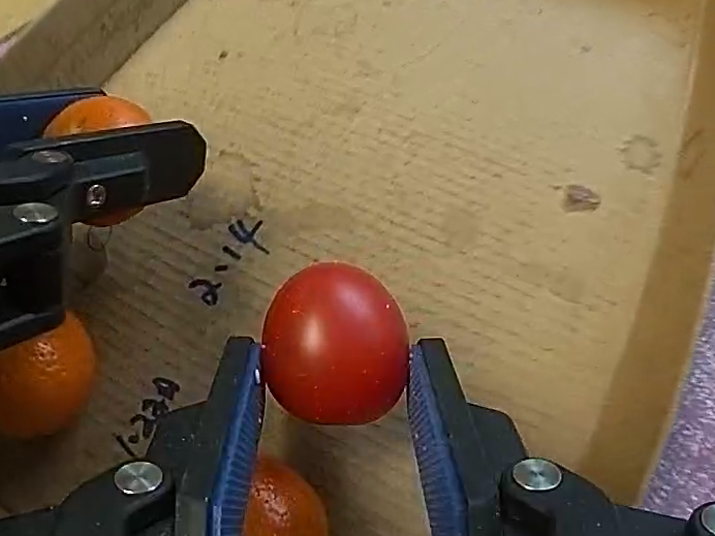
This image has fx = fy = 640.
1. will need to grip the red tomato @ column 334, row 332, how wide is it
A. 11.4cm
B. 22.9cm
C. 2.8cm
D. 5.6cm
C. 2.8cm
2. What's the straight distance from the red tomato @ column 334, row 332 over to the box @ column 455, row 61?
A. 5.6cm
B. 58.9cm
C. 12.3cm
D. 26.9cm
C. 12.3cm
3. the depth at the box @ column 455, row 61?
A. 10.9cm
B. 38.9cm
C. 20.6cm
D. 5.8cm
C. 20.6cm
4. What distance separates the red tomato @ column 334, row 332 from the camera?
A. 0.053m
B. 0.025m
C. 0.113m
C. 0.113m
